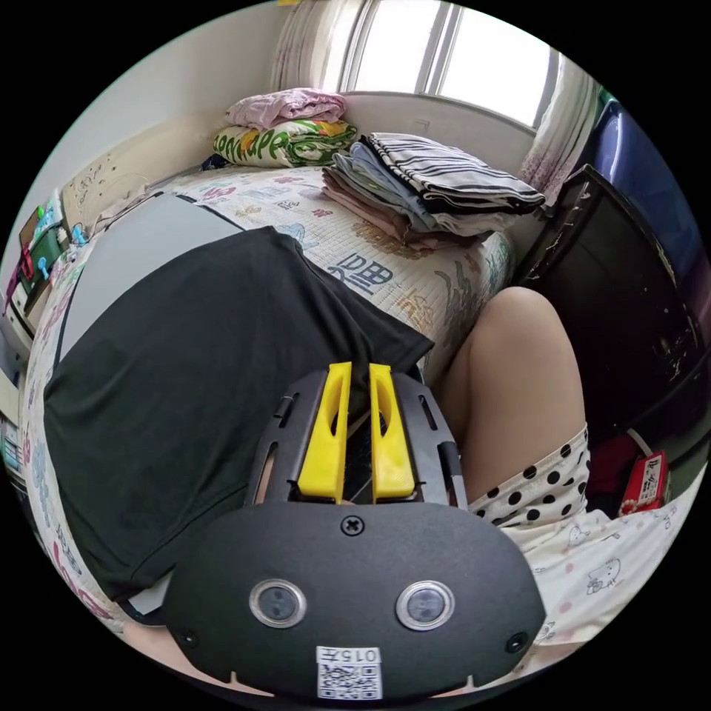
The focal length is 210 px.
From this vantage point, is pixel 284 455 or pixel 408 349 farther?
pixel 408 349

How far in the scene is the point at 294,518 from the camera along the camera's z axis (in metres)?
0.05

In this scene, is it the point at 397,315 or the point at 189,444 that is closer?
the point at 189,444

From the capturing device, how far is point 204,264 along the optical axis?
22.2 cm

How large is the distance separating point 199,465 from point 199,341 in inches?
4.75

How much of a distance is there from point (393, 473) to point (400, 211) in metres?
0.46

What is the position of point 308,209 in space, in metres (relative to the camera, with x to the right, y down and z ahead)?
(-0.122, -0.382, 0.428)

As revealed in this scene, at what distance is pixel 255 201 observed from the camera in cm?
44.8

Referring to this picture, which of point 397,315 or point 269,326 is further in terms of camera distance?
point 397,315

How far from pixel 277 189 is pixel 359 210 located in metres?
0.36

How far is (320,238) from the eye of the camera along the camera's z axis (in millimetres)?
357

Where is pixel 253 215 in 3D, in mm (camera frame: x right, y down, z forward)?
(-250, -356, 390)

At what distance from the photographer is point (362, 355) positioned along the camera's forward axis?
0.672ft

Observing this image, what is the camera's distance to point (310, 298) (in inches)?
8.64

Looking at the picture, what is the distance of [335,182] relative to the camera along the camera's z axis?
45.7 cm

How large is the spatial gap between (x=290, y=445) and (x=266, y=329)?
0.15 meters

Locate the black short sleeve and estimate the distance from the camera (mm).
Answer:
[192, 385], 159 mm

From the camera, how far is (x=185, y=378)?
0.523 feet
